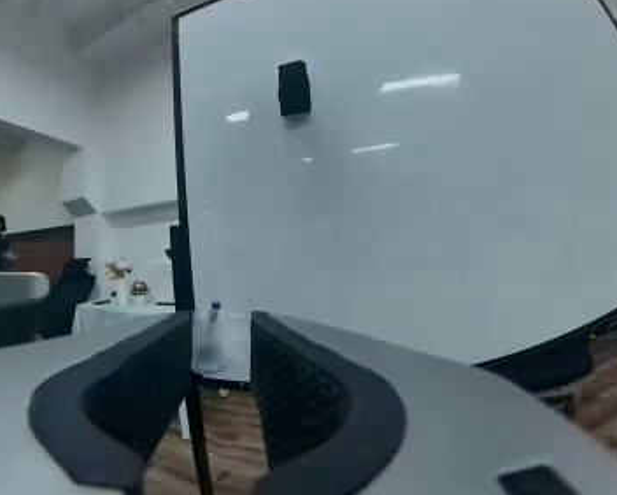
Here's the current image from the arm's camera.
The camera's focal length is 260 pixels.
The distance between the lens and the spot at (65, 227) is 2.18 m.
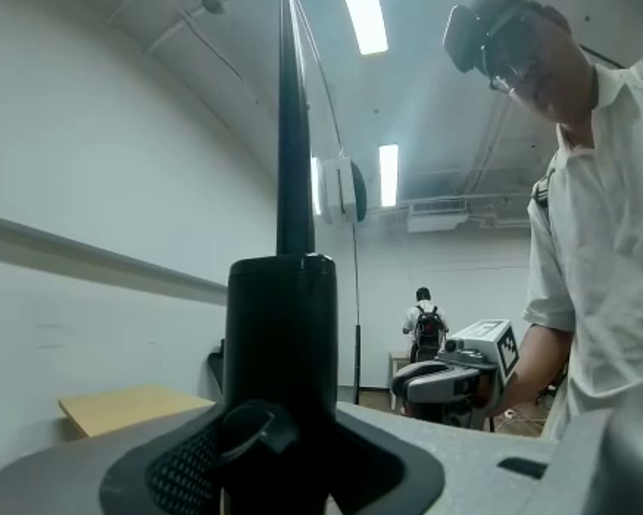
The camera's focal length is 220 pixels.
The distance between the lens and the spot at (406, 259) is 4.25 m.
